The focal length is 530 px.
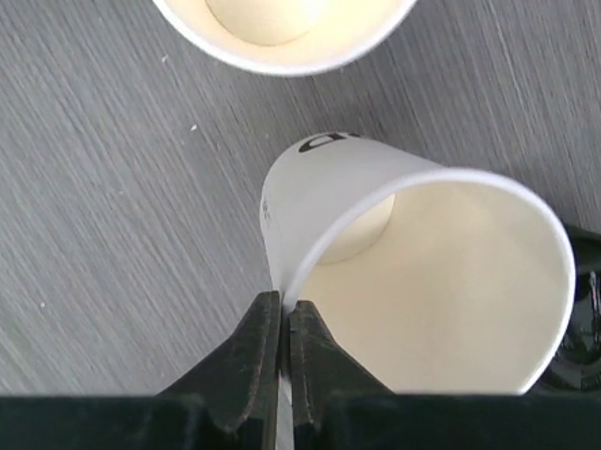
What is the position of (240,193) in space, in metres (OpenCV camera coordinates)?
(-0.031, -0.016, 0.275)

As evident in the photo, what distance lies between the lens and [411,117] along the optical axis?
275mm

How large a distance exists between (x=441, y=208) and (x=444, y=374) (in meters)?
0.066

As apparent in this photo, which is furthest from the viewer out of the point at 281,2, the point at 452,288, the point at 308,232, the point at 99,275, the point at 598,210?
the point at 598,210

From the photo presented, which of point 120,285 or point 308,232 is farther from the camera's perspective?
point 120,285

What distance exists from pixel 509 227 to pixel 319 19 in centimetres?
13.8

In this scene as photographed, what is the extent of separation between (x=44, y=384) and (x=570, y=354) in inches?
10.75

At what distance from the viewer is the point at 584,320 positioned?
0.775ft

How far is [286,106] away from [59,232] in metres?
0.133

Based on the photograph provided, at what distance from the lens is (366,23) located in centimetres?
16.9

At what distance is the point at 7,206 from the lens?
0.263m

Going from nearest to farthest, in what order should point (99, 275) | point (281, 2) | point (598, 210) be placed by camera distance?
point (281, 2) < point (99, 275) < point (598, 210)

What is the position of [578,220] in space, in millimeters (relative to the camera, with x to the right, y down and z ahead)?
(157, -3, 301)

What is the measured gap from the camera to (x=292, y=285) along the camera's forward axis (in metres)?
0.137

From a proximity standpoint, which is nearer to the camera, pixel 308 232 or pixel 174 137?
pixel 308 232

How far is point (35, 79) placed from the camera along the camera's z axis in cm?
25.0

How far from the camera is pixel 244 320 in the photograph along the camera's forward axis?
12.1 centimetres

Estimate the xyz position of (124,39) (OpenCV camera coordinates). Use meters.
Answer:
(-0.083, -0.086, 0.250)

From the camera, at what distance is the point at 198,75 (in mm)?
258

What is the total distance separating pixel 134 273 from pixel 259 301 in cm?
16.3

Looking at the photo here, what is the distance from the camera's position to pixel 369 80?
0.877 feet

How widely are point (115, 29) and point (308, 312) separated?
187mm

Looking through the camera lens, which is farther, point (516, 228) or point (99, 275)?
point (99, 275)
